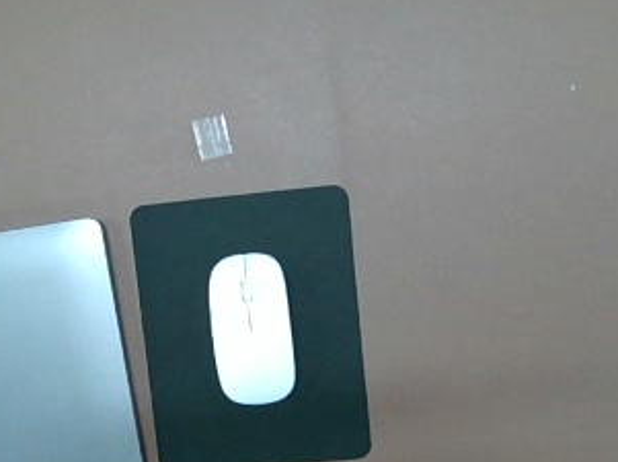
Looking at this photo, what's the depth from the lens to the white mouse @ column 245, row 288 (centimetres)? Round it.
59 cm
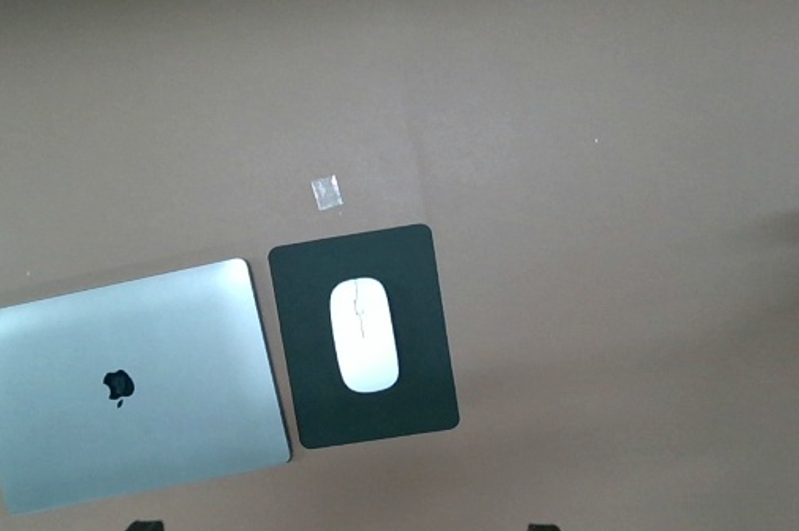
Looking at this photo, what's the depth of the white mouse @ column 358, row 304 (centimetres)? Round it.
61 cm
